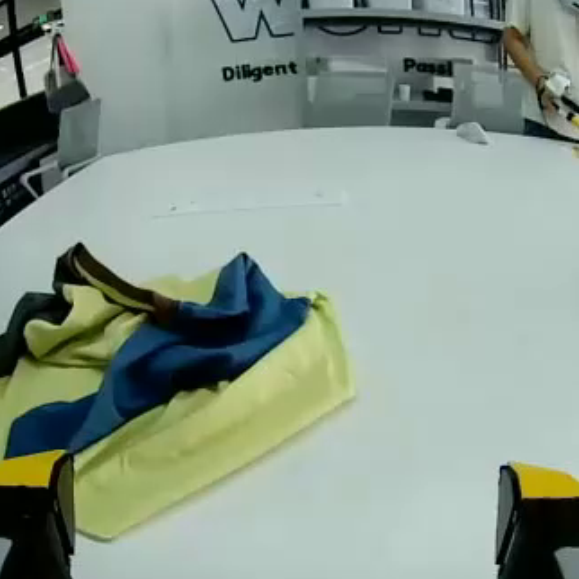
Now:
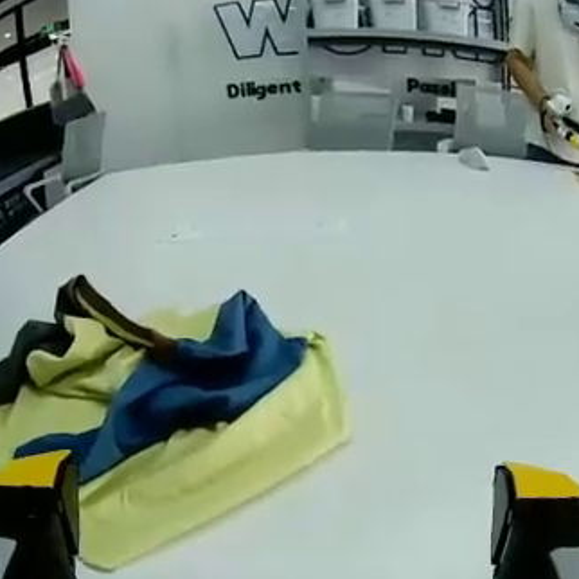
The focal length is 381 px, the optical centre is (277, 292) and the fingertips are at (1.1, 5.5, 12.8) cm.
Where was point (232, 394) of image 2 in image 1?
[235, 352]
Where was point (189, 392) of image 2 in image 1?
[190, 352]
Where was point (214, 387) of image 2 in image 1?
[216, 345]
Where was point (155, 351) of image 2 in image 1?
[156, 314]
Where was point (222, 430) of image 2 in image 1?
[223, 389]
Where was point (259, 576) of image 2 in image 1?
[265, 540]
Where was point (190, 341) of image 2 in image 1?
[191, 304]
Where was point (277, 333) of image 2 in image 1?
[279, 294]
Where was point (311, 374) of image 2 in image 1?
[315, 332]
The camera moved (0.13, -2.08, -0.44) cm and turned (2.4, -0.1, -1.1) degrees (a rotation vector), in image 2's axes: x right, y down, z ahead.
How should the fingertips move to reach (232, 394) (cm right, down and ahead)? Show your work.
Same point in image 1: (235, 352)
Lens distortion: too large to triangulate
Estimated depth ~ 25.4 cm
Right of the camera ~ -3.1 cm
Down from the camera ~ 7.0 cm
Offset = (right, down, depth) - fingertips = (-3.1, 7.0, 25.4) - (1.1, 5.5, 12.8) = (-4.2, 1.5, 12.6) cm
Between the fingers? no
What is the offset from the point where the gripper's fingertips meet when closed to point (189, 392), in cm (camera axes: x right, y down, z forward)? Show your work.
Same point in image 1: (190, 352)
Lens distortion: too large to triangulate
Estimated depth ~ 25.7 cm
Right of the camera ~ -6.2 cm
Down from the camera ~ 7.1 cm
Offset = (right, down, depth) - fingertips = (-6.2, 7.1, 25.7) - (1.1, 5.5, 12.8) = (-7.3, 1.6, 12.9) cm
Between the fingers? no
